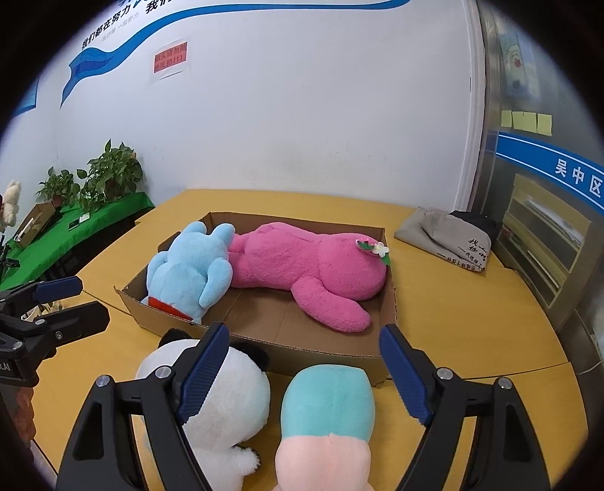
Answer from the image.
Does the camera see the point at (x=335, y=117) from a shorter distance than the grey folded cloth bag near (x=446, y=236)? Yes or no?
no
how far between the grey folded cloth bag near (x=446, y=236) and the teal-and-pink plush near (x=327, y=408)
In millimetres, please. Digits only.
610
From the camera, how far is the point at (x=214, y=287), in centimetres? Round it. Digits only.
33
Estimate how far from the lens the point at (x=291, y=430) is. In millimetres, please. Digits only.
172
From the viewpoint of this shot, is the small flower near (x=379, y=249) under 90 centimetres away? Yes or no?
yes
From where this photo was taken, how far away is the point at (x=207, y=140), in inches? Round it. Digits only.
35
